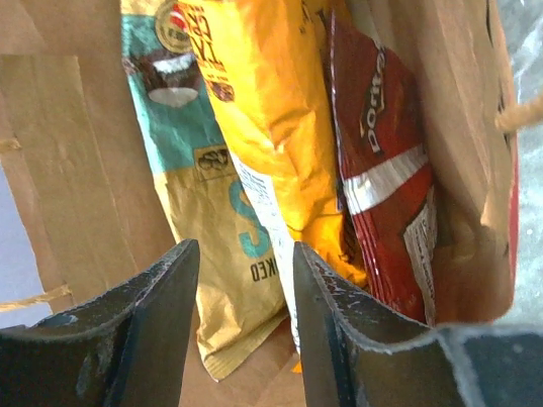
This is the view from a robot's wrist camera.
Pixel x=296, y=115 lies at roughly 15.0 centimeters from the camera.
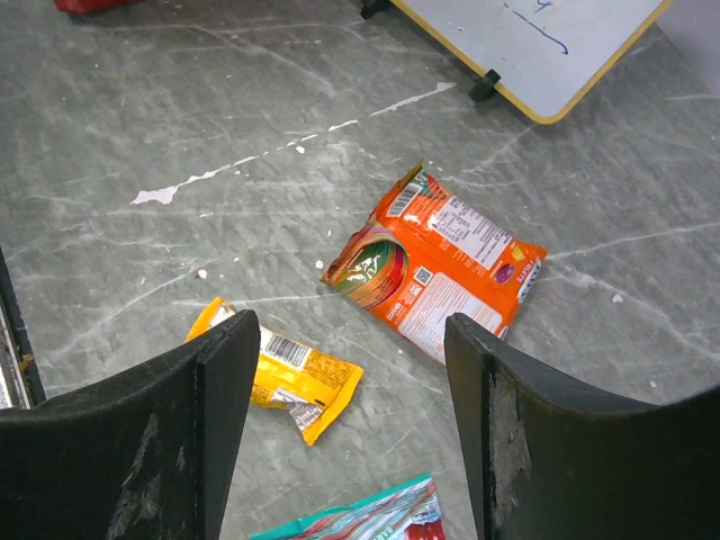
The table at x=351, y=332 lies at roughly 35.8 centimeters from the camera.
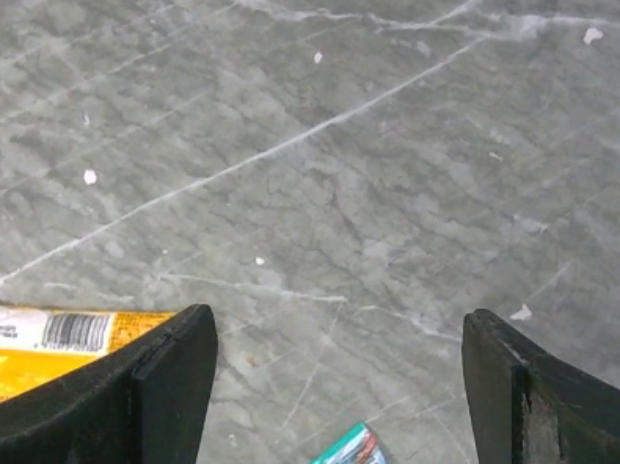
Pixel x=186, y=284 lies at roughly 31.2 centimeters from the camera.
